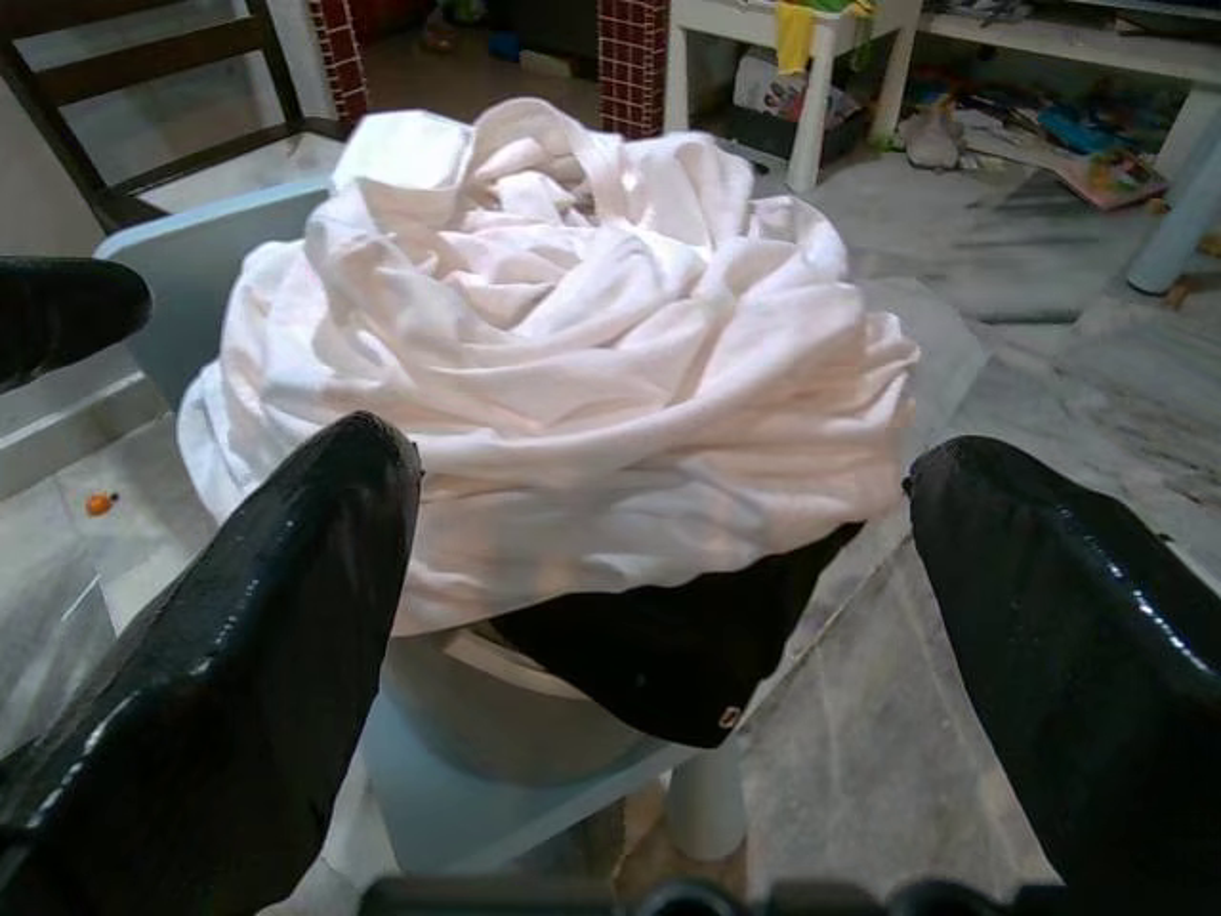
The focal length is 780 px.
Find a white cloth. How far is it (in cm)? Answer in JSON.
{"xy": [638, 373], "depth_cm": 30.1}
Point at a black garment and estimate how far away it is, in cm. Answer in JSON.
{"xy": [65, 306], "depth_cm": 17.9}
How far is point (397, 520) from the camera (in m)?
0.09
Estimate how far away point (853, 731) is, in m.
0.91
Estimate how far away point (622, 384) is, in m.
0.30
